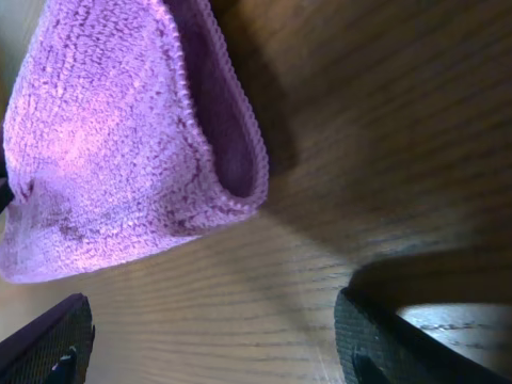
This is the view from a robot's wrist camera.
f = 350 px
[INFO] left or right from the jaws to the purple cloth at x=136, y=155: left
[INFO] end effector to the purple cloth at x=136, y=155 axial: 2 inches
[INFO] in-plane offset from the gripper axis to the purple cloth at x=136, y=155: 1 inch to the left, then 1 inch up
